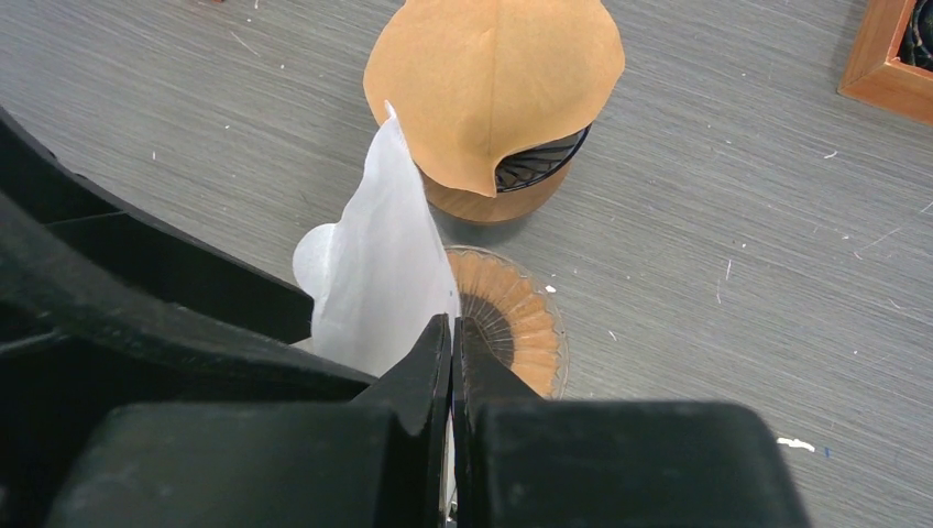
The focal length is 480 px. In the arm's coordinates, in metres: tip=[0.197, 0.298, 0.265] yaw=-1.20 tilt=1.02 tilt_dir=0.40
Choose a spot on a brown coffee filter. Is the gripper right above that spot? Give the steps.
Brown coffee filter: at (494, 72)
Going straight down, the gripper lands at: (467, 335)
Offset right in the picture ≈ 0.016 m
Offset up in the picture ≈ 0.103 m
Picture right, in the arm's axes = (cos(yaw), sin(yaw)) = (cos(-1.20), sin(-1.20)) = (0.362, -0.932)
Picture up, in the arm's axes = (-sin(yaw), cos(yaw)) = (0.932, 0.362)
Move = offset right × picture right + offset up × picture up = 0.016 × (0.362, -0.932) + 0.103 × (0.932, 0.362) = (0.102, 0.022) m
Target = tip + move = (0.197, 0.298) + (0.102, 0.022) = (0.299, 0.320) m
Distance to move = √(0.102² + 0.022²) = 0.104 m
Lined up (within 0.02 m)? 0.104 ≥ 0.02, so no
